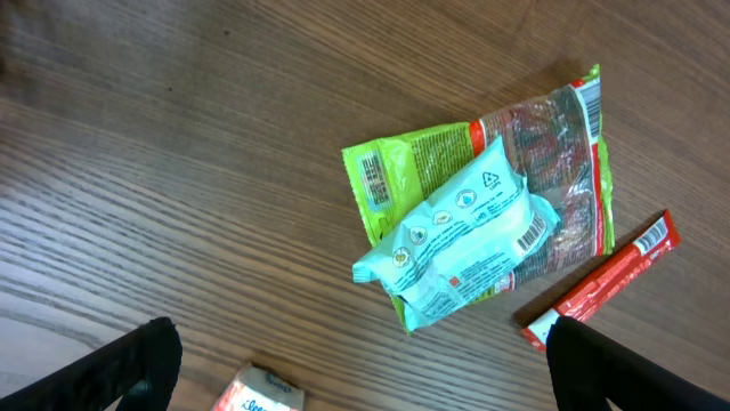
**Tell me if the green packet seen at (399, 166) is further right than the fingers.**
Yes.

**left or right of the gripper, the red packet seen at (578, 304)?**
From what I can see, right.

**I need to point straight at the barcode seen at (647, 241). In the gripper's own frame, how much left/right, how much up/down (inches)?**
The in-plane displacement from the gripper axis to the barcode seen at (647, 241) amounts to 9 in to the right and 3 in down.

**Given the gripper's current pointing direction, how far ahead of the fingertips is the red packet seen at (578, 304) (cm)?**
16 cm ahead.

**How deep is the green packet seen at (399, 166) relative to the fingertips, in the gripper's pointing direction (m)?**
Approx. 0.15 m.

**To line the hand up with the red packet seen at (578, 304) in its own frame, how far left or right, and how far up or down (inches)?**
Move 7 in to the right and 5 in down.

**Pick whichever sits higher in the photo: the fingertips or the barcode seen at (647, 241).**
The barcode seen at (647, 241) is higher in the photo.

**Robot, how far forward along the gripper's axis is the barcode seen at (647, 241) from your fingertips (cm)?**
It's 18 cm.

